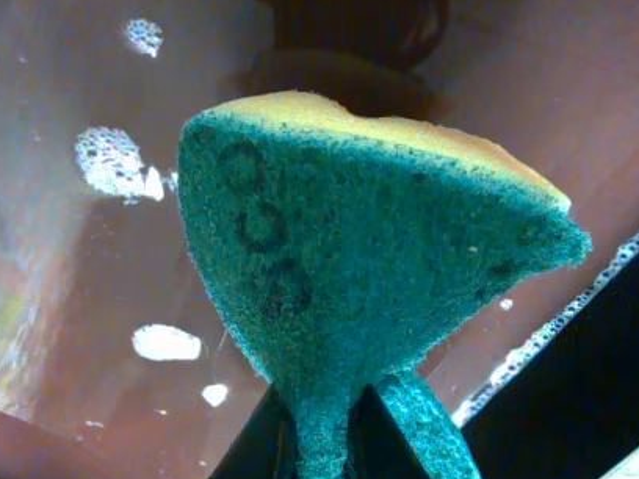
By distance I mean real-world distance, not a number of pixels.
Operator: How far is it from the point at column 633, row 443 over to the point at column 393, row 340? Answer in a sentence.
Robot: Between the point at column 633, row 443 and the point at column 393, row 340, the distance is 72 mm.
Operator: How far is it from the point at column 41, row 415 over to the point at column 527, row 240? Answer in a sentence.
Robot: The point at column 41, row 415 and the point at column 527, row 240 sit about 156 mm from each other.
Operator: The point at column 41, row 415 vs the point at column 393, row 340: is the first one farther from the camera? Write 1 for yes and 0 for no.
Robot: 1
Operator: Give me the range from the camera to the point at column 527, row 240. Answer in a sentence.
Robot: The scene depth at the point at column 527, row 240 is 78 mm.
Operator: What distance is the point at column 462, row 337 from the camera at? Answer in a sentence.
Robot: The distance from the camera to the point at column 462, row 337 is 146 mm.
